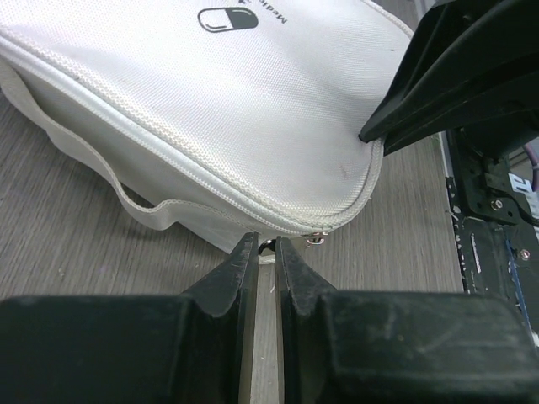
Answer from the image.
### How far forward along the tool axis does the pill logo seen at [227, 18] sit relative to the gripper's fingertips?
Only counting the approach direction, the pill logo seen at [227, 18] is forward of the fingertip plane by 133 mm.

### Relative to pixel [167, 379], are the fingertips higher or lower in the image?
In the image, the fingertips appear higher than pixel [167, 379].

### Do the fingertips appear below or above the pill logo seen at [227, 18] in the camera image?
In the camera image, the fingertips are below the pill logo seen at [227, 18].

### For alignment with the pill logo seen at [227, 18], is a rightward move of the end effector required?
no

